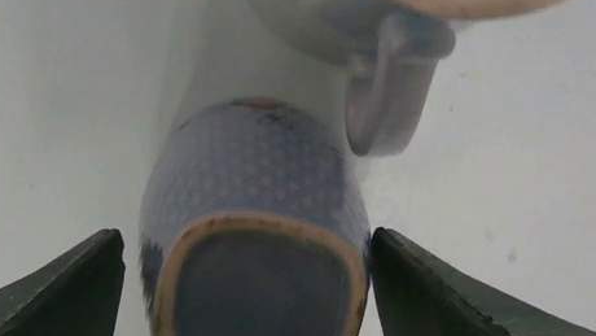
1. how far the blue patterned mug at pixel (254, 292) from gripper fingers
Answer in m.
0.039 metres.
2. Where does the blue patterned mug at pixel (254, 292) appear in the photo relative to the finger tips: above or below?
Below.
